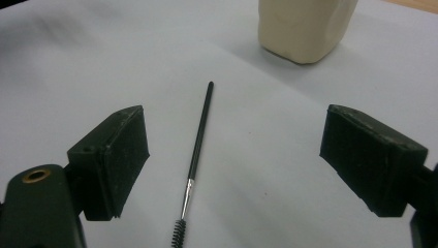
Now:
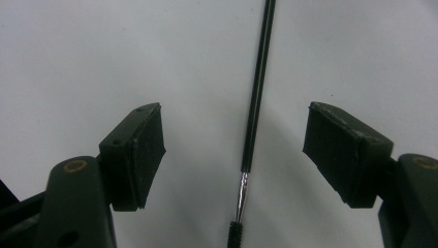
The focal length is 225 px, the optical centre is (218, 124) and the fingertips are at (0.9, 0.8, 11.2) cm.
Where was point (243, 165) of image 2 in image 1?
[189, 173]
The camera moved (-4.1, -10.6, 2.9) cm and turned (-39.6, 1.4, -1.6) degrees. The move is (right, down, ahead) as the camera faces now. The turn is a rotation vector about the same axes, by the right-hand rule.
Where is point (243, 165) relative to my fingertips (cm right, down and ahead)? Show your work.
Same point in image 1: (189, 173)
Lens distortion: small
With the camera's turn undone = (189, 173) rotated by (39.6, -1.4, 1.6) degrees = (181, 7)
Parallax in y = 7 - 165 = -158 px
Pixels from centre = 7 - 124 = -117 px
Depth = (focal length × move down - pixels from centre × move ahead) / parallax = (225 × (-10.6) - (-117) × 2.9) / (-158) = (-2385 - (-339.3)) / (-158) = -2045.7 / (-158) = 12.9 cm
Right of the camera = (x - centre x) × depth / focal length = (243 - 218) × 12.9 / 225 = 1.4 cm
Down from the camera = (y - centre y) × depth / focal length = (165 - 124) × 12.9 / 225 = 2.4 cm
From the fingertips = (right, down, depth) - fingertips = (1.4, 2.4, 12.9) - (0.9, 0.8, 11.2) = (0.5, 1.6, 1.7) cm
Would closing now pinch that exact spot? no
